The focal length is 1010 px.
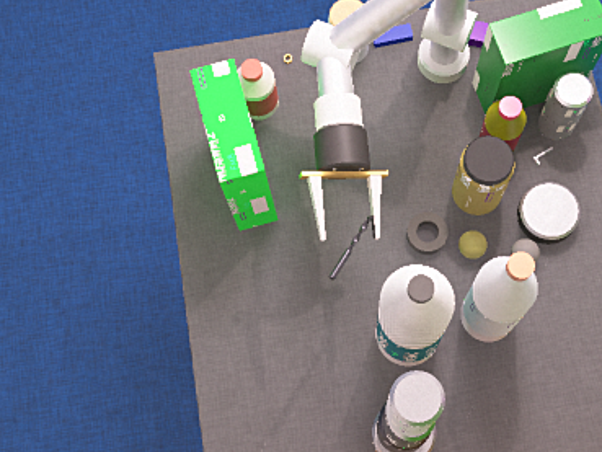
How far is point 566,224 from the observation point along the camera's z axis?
1.40 m

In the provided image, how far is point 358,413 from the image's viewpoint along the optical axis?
4.530 feet

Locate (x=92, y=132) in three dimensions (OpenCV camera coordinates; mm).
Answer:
(-480, -215, 2332)

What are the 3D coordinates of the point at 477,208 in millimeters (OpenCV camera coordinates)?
(248, -25, 1408)

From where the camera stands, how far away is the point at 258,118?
58.95 inches

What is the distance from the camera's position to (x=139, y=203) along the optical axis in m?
2.28

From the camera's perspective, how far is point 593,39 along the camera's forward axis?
130.9cm

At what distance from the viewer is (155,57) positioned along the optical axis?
5.052 feet

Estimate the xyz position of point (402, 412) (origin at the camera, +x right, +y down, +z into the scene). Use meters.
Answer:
(0.096, 0.176, 0.960)

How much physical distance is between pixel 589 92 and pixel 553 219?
18.5cm

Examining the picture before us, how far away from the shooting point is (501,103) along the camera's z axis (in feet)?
4.40

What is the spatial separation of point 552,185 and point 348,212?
0.29m

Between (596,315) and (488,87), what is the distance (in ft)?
1.16

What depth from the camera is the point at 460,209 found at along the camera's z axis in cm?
145.0

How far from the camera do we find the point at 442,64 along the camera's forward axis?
147.3cm
